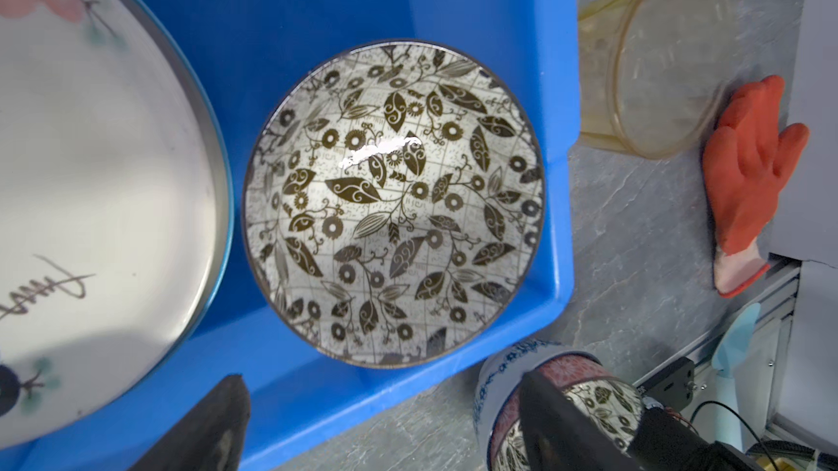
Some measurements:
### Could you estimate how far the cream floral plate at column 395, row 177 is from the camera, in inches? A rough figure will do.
7 in

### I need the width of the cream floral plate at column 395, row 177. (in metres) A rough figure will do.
0.12 m

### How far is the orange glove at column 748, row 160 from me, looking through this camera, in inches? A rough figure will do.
12 in

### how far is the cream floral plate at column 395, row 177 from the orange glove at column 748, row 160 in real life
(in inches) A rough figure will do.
15 in

